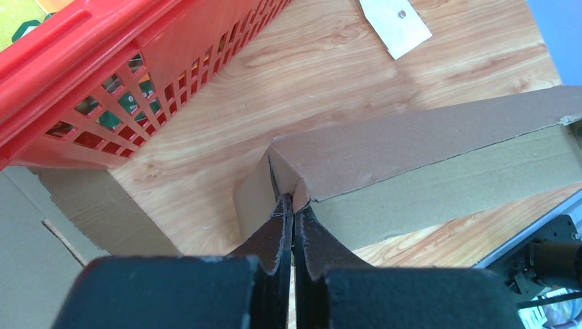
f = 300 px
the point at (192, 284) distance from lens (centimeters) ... 3.2
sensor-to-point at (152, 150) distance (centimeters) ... 30.7
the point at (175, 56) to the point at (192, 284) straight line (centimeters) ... 18.3
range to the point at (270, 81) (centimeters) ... 35.9
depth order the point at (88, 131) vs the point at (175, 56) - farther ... point at (175, 56)
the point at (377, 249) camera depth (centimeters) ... 36.9
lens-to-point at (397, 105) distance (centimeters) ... 41.2
